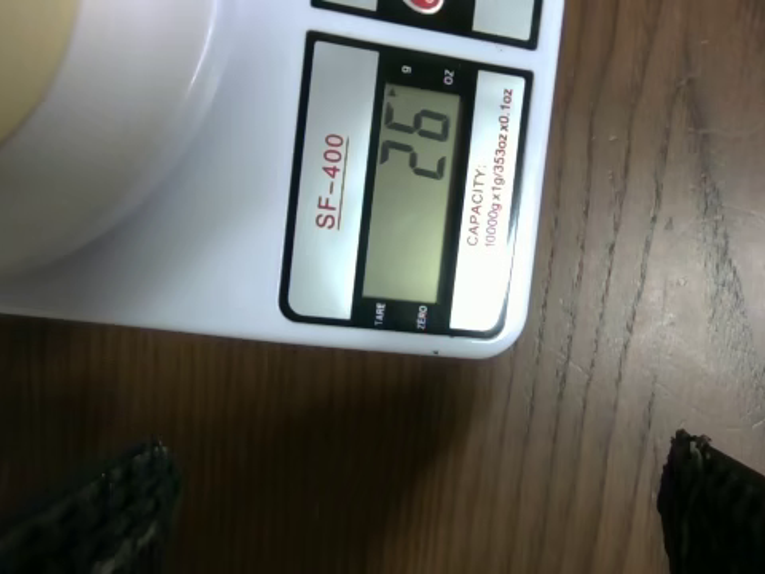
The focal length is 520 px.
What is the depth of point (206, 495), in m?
0.15
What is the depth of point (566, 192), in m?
0.15
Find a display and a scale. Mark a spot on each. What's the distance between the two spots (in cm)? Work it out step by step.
Display: at (418, 129), depth ≈ 12.7 cm
Scale: at (330, 230), depth ≈ 12.5 cm
Gap across the image ≈ 3.3 cm
Depth gap = 12.7 - 12.5 = 0.2 cm
Straight-line distance = sqrt(gap across the image^2 + depth gap^2) = sqrt(3.3^2 + 0.2^2) = 3.3 cm
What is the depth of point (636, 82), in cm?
14.8
